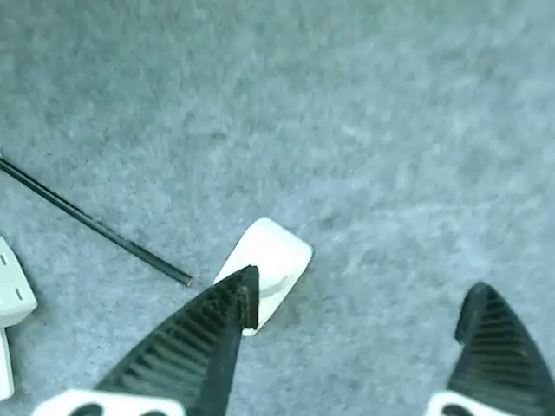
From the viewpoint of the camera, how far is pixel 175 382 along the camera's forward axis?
0.083 meters

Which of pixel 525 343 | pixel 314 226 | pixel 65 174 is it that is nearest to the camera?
pixel 525 343

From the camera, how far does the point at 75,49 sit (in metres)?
0.192

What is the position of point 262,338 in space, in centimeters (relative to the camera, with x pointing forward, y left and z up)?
(19.1, 1.2, -6.3)

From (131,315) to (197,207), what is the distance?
7.0 cm

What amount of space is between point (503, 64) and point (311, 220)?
9.9 cm

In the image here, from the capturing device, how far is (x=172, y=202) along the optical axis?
0.191 m

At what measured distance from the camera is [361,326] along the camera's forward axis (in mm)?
180

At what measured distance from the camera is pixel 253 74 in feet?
0.576

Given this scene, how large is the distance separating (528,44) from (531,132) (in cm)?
3.4

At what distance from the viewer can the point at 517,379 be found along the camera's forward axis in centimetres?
8.3

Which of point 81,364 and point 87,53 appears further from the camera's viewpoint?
point 81,364

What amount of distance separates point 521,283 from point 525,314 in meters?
0.013

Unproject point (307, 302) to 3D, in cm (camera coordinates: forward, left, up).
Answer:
(18.4, -1.0, -4.4)

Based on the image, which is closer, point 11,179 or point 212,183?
point 212,183

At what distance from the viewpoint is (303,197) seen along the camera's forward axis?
0.177 m

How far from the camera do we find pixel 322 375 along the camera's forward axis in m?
0.187

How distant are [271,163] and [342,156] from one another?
3.2 centimetres

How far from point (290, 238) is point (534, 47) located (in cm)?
12.4

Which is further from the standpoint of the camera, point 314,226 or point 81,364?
point 81,364

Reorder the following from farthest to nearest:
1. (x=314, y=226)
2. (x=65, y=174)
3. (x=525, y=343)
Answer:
(x=65, y=174) > (x=314, y=226) > (x=525, y=343)

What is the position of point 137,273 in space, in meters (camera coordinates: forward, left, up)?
(0.200, 0.076, -0.033)

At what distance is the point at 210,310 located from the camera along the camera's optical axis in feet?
0.341
